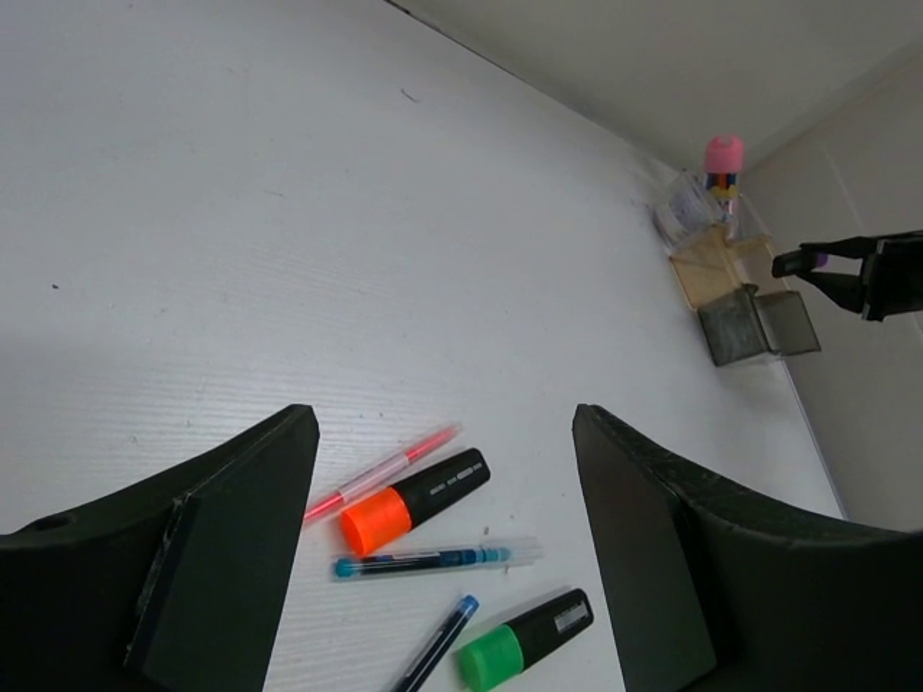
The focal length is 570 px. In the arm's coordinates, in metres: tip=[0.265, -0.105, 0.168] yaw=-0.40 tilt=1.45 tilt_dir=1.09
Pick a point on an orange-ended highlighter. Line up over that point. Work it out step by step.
Orange-ended highlighter: pixel (395, 511)
Where the gripper would land: (249, 535)
Error right in the picture ≈ 0.068 m
Error up in the picture ≈ 0.018 m
Picture right, in the arm's axes = (cos(yaw), sin(yaw)) = (cos(-0.40), sin(-0.40)) = (0.921, -0.389)
Picture up, in the arm's axes = (-sin(yaw), cos(yaw)) = (0.389, 0.921)
Move = error right × picture right + error up × picture up = 0.068 × (0.921, -0.389) + 0.018 × (0.389, 0.921) = (0.070, -0.010) m
New position = tip + move = (0.265, -0.105) + (0.070, -0.010) = (0.335, -0.115) m
Distance to move = √(0.070² + (-0.010)²) = 0.071 m
Already lined up (within 0.02 m)? 0.071 ≥ 0.02, so no
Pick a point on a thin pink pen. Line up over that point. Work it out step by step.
Thin pink pen: pixel (380, 475)
Where the gripper would land: (249, 535)
Error right in the picture ≈ 0.063 m
Error up in the picture ≈ 0.041 m
Picture right, in the arm's axes = (cos(yaw), sin(yaw)) = (cos(-0.40), sin(-0.40)) = (0.921, -0.389)
Picture up, in the arm's axes = (-sin(yaw), cos(yaw)) = (0.389, 0.921)
Move = error right × picture right + error up × picture up = 0.063 × (0.921, -0.389) + 0.041 × (0.389, 0.921) = (0.074, 0.013) m
New position = tip + move = (0.265, -0.105) + (0.074, 0.013) = (0.339, -0.092) m
Distance to move = √(0.074² + 0.013²) = 0.075 m
Already lined up (within 0.02 m)? 0.075 ≥ 0.02, so no
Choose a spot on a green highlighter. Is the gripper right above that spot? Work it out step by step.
Green highlighter: pixel (524, 640)
Where the gripper would land: (249, 535)
Error right in the picture ≈ 0.157 m
Error up in the picture ≈ -0.040 m
Picture right, in the arm's axes = (cos(yaw), sin(yaw)) = (cos(-0.40), sin(-0.40)) = (0.921, -0.389)
Picture up, in the arm's axes = (-sin(yaw), cos(yaw)) = (0.389, 0.921)
Move = error right × picture right + error up × picture up = 0.157 × (0.921, -0.389) + (-0.040) × (0.389, 0.921) = (0.129, -0.098) m
New position = tip + move = (0.265, -0.105) + (0.129, -0.098) = (0.394, -0.203) m
Distance to move = √(0.129² + (-0.098)²) = 0.162 m
Lined up (within 0.02 m)? 0.162 ≥ 0.02, so no
